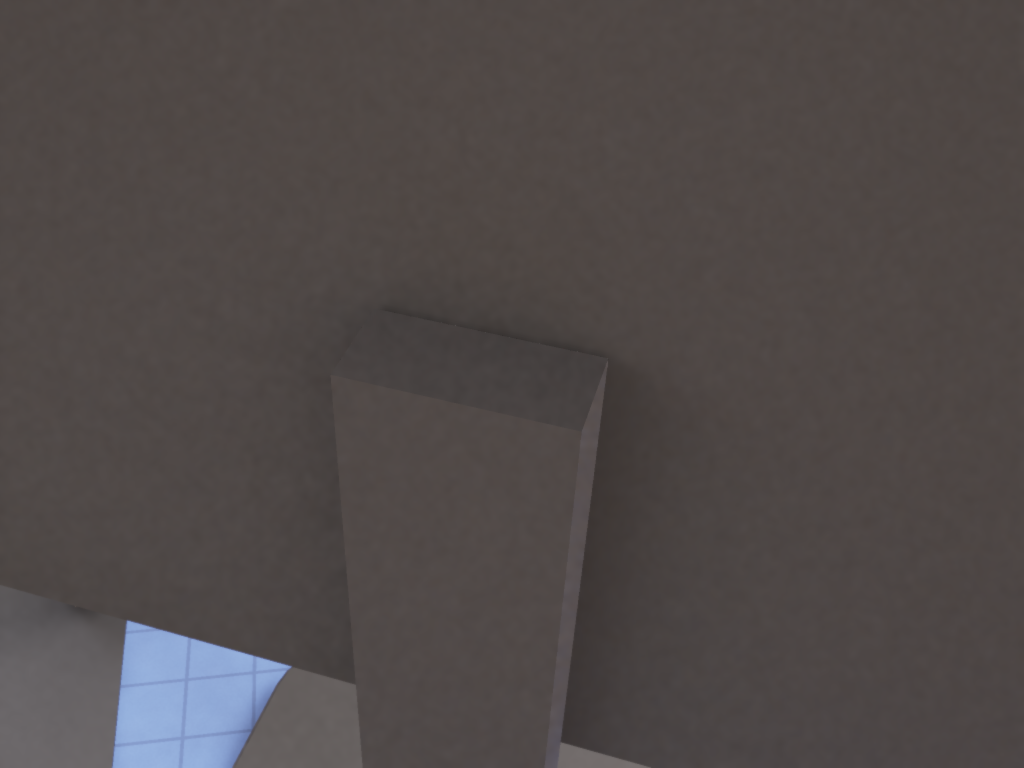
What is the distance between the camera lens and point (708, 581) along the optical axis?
28.6 centimetres

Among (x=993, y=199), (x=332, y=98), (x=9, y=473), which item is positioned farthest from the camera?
(x=9, y=473)

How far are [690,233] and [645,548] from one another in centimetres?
9.3

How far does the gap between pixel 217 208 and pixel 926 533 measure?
176mm

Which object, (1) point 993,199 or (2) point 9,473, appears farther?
(2) point 9,473

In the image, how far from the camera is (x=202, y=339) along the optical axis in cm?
28.3

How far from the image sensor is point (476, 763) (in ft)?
1.052

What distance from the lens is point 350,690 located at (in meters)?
0.495

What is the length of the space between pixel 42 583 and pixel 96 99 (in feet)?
0.643

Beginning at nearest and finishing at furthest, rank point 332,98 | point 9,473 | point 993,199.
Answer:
point 993,199, point 332,98, point 9,473

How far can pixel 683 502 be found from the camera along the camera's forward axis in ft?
0.890

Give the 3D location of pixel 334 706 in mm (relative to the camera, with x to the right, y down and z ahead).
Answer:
(-77, 139, 489)

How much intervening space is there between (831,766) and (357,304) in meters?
0.187

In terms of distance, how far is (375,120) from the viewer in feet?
0.753

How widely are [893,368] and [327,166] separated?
4.92 inches

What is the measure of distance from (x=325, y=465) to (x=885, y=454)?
0.142 metres

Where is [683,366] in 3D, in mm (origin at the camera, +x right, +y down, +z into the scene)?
(37, -4, 246)

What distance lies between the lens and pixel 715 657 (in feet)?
0.996

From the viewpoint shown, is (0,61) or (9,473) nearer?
(0,61)

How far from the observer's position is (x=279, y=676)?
511 mm

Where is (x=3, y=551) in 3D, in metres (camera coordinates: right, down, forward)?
(-0.168, 0.055, 0.373)

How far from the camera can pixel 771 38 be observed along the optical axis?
0.196 meters
